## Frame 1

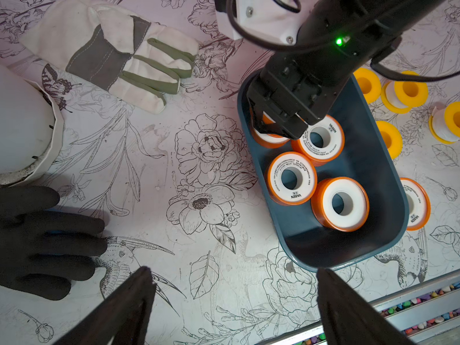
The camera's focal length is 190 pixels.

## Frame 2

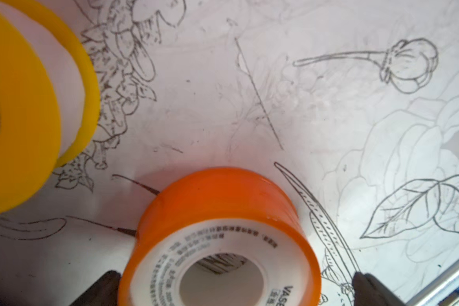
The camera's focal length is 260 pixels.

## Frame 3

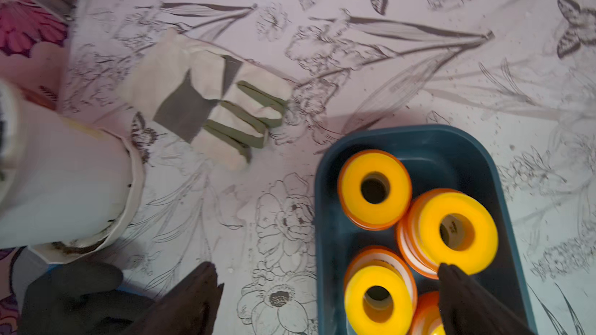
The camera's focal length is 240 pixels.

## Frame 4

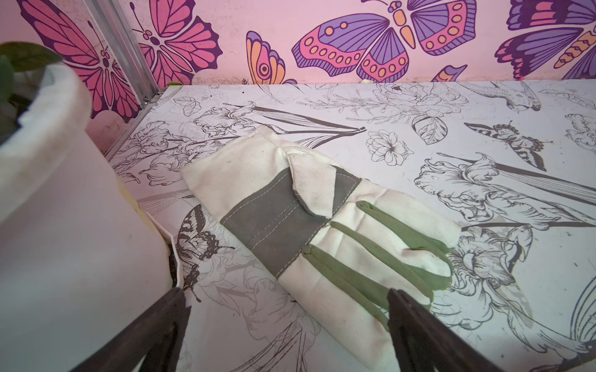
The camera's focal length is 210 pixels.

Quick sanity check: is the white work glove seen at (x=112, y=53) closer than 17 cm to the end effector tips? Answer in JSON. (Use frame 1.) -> {"value": false}
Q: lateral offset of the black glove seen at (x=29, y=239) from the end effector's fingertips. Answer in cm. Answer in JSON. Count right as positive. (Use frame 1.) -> {"right_cm": -25.6}
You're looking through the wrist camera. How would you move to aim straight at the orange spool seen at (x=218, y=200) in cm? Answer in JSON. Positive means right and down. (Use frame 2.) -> {"right_cm": -0.8, "down_cm": -3.3}
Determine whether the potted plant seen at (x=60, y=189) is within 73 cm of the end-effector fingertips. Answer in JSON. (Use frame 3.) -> {"value": true}
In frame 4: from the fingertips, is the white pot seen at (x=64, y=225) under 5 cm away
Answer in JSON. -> {"value": false}
